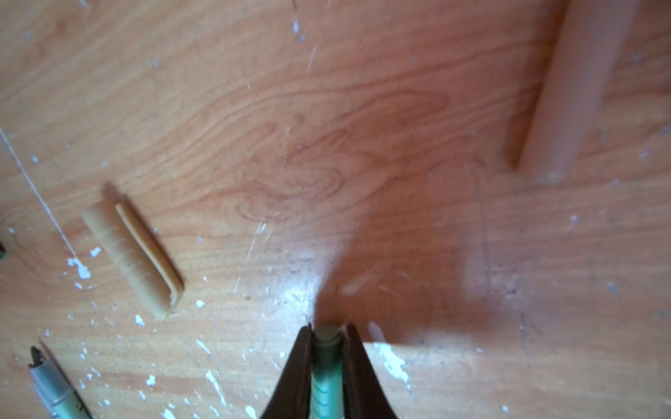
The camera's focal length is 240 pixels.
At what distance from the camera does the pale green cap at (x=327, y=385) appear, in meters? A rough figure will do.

Roughly 0.09 m

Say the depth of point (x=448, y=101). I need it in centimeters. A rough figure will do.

Roughly 7 cm

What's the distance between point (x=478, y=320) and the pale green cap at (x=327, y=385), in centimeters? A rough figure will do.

Roughly 6 cm

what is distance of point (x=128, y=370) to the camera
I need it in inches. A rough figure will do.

Roughly 6 in

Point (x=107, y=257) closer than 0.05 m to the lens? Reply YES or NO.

NO

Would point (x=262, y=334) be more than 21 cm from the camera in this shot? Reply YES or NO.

NO

